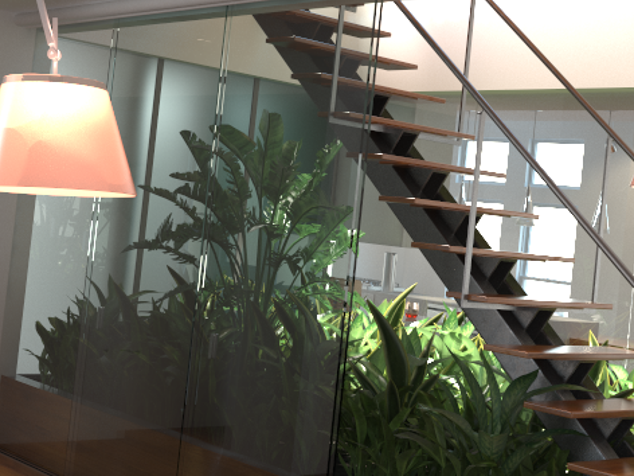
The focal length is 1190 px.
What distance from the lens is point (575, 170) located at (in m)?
6.72

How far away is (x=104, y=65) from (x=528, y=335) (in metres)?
2.62

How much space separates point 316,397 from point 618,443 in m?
1.10

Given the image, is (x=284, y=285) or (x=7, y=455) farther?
(x=7, y=455)

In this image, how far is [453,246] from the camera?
4429 millimetres

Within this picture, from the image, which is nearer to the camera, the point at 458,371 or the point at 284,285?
the point at 284,285

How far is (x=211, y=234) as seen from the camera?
16.7 ft

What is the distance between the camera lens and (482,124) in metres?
4.33

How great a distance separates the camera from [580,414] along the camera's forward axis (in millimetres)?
4017

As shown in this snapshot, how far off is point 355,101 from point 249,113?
2.09ft

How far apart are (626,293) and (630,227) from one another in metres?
0.35

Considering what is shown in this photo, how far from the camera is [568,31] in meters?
6.63

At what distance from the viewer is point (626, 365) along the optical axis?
21.0ft

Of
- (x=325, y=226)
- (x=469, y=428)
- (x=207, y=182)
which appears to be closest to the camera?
(x=469, y=428)

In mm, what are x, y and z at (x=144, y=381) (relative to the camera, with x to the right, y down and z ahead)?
(-778, 642, 5375)

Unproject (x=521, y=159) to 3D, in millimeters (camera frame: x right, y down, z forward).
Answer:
(1197, -462, 7004)

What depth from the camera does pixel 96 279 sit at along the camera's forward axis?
5742 mm

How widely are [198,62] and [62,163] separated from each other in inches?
115

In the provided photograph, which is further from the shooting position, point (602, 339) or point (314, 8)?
point (602, 339)

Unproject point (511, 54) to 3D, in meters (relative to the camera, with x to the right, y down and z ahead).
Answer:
(1.13, -1.07, 6.92)

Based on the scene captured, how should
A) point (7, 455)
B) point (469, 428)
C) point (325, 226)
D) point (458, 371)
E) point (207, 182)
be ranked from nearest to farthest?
point (469, 428) < point (325, 226) < point (207, 182) < point (458, 371) < point (7, 455)

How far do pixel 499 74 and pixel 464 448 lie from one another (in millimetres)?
3256

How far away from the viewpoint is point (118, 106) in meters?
5.71
